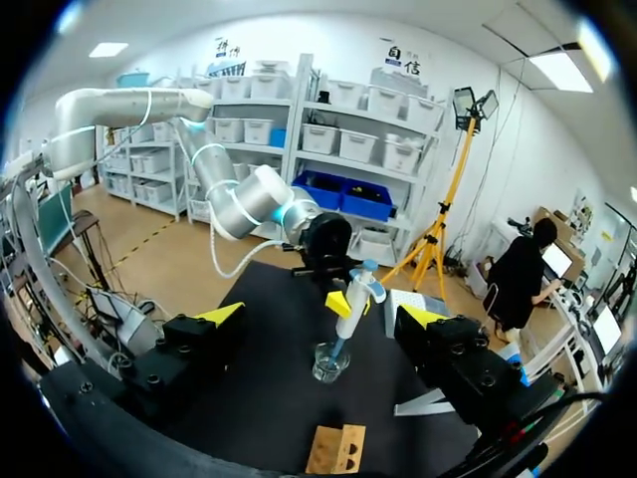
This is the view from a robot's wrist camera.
1. distance camera the pipette at <353, 302>
[meters] Leave out the unit.
0.27
2. Does the spot at pixel <411, 389> sit beyond the 0.27m mark from the camera?
yes
3. Report the point-to-point distance between the spot at pixel <468, 118> and the pipette at <353, 302>. [meters] Leave out the unit.
1.82
4. Is the spot at pixel <376, 67> located more distant from the camera compared to the spot at pixel <342, 255>?
yes
5. Can you tell how much farther the camera is from the spot at pixel <276, 159> than from the spot at pixel <468, 118>, in meters? Leave out the unit.
0.87
6. How far does the camera sit from the spot at pixel <406, 144>, in meters? Leave out the unit.
1.37
7. Would the spot at pixel <282, 119> be more than 0.8m from the camera in this shot?
yes
8. How much distance lies between the spot at pixel <276, 159> and the spot at pixel <406, 144>, point to point, in meters? Leave out the unit.
1.33
